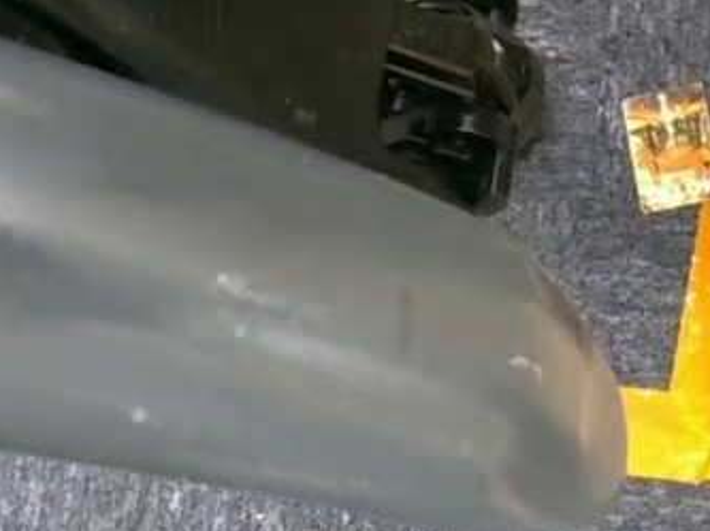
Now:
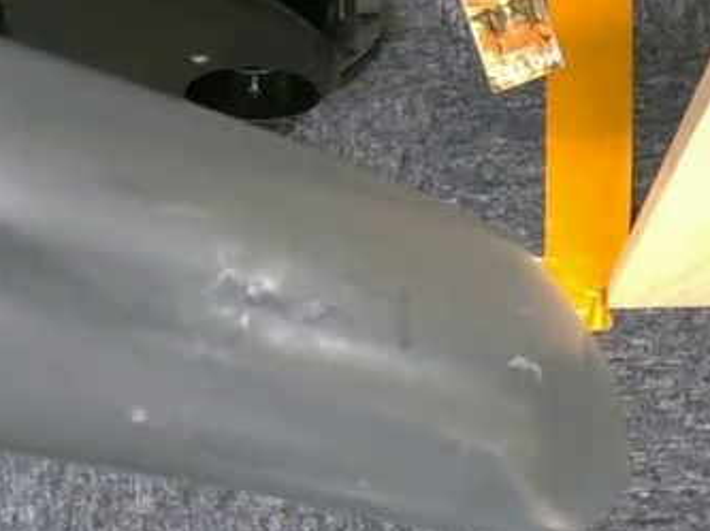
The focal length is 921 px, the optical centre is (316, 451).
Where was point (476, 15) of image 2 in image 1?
[636, 130]
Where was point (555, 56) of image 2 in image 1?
out of view
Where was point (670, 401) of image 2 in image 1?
out of view
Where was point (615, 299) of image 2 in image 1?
out of view
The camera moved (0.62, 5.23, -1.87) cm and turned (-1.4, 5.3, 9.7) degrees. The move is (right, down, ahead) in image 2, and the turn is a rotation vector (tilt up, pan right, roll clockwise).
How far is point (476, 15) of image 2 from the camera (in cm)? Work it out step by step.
Match in image 1: (636, 130)
Lens distortion: small
With the camera's turn undone = (636, 130) rotated by (1.4, -5.3, -9.7) degrees = (487, 71)
Shift in y = 71 − 15 = 56 px
Pixels from centre = 71 − 451 = -380 px
Depth = (focal length × move down − pixels from centre × move ahead) / shift = (921 × 5.23 − (-380) × (-1.87)) / 56 = (4816.83 − 710.6) / 56 = 4106.23 / 56 = 73.3 cm
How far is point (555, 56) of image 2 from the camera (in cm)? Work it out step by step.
Match in image 1: out of view, so can't triangulate
Estimated depth ≈ 71.9 cm
